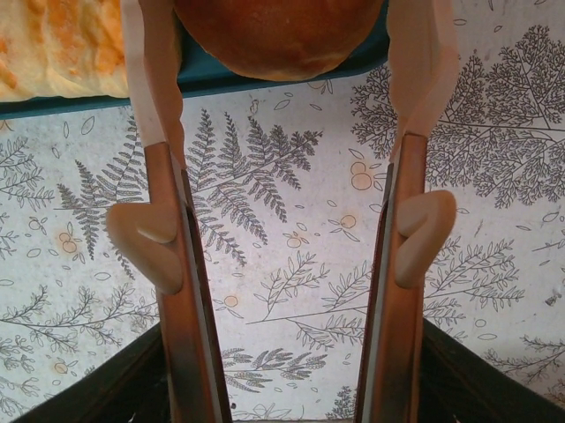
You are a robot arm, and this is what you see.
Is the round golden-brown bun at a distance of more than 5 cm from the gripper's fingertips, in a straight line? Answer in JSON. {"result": true}
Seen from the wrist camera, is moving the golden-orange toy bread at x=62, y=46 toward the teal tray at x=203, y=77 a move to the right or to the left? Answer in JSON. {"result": "right"}
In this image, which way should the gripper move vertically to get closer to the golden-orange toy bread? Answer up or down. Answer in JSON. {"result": "up"}
